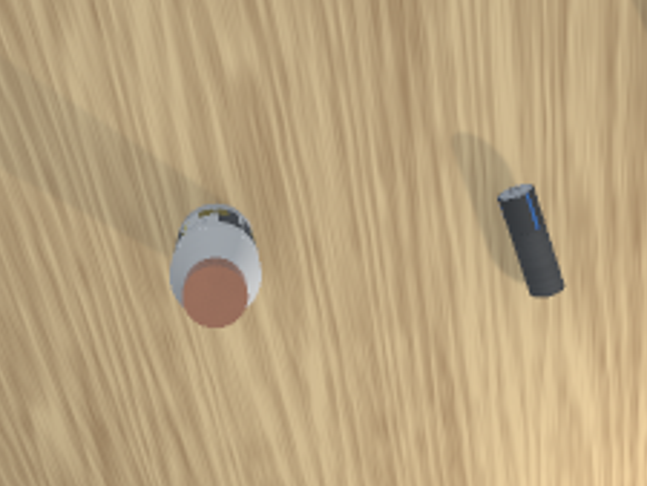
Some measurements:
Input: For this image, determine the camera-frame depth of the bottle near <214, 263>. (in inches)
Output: 10.4 inches
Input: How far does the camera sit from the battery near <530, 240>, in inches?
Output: 14.5 inches
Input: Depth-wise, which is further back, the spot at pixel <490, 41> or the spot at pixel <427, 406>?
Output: The spot at pixel <427, 406>
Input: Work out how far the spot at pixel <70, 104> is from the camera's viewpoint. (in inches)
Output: 12.7 inches
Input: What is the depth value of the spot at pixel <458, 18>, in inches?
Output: 13.7 inches
